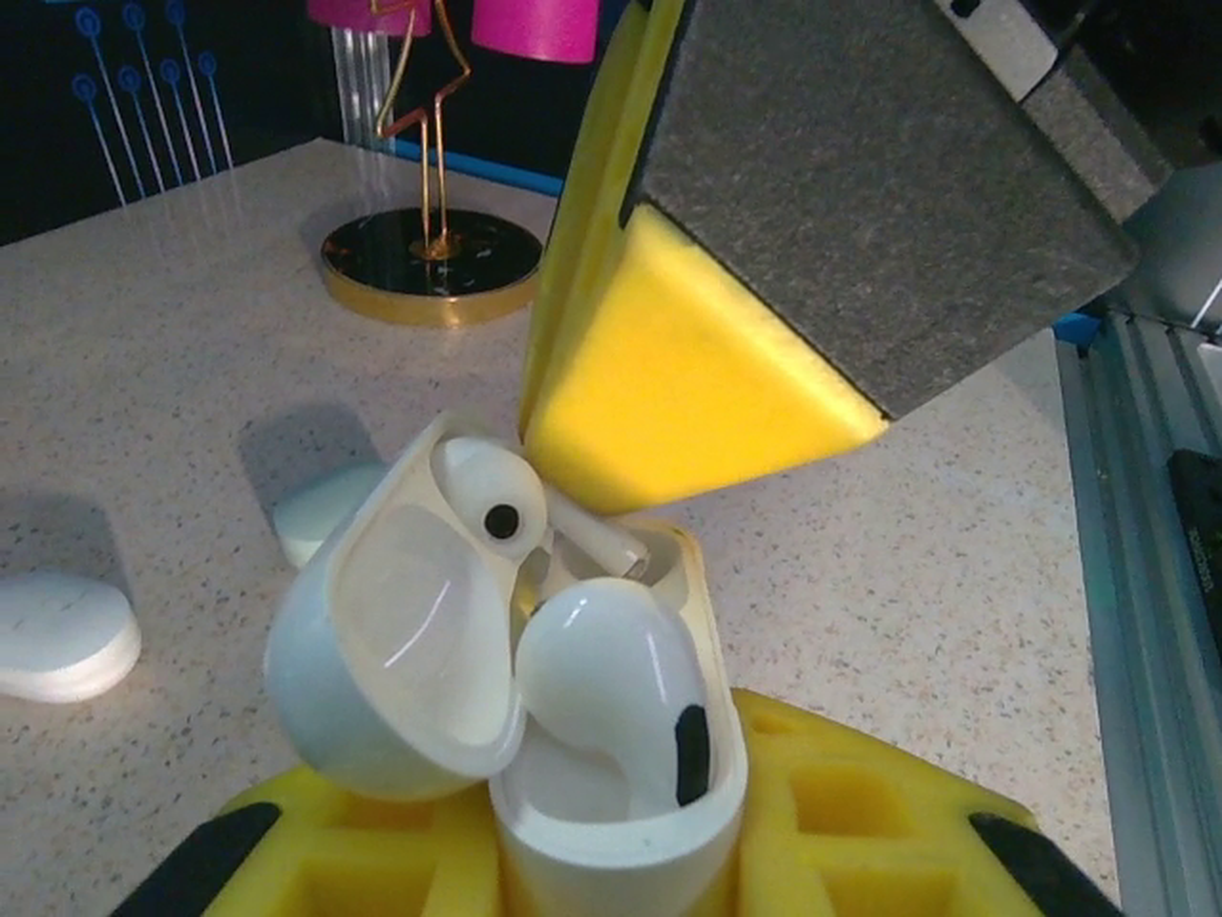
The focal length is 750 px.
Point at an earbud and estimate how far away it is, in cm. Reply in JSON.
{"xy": [608, 667], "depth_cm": 5.8}
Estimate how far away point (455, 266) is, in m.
0.509
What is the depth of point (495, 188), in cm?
68.8
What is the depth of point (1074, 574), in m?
0.360
